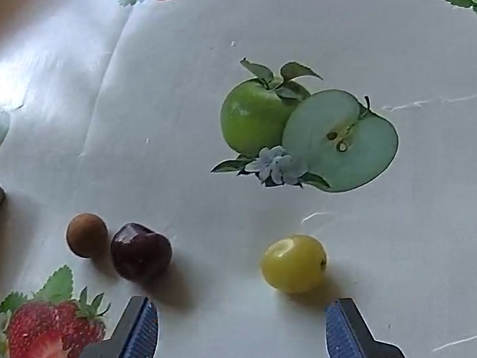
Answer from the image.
- If the photo were rotated 180 degrees, which side of the yellow-green grape at pixel (293, 264) would the dark cherry at pixel (140, 252) be on, left or right?
- right
- Splitting the picture with one vertical line so the dark cherry at pixel (140, 252) and the yellow-green grape at pixel (293, 264) land on different sides, which side gets the dark cherry at pixel (140, 252): right or left?
- left
